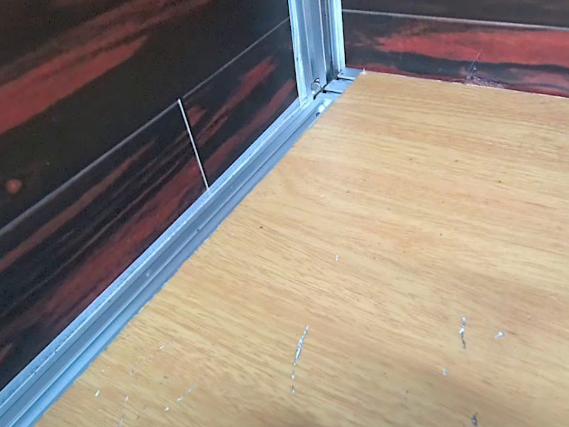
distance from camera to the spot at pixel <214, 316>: 23 cm
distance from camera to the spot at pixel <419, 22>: 40 cm
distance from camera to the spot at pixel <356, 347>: 20 cm
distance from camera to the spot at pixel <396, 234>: 26 cm
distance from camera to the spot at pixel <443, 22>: 39 cm
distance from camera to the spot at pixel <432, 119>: 35 cm
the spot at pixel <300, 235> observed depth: 27 cm
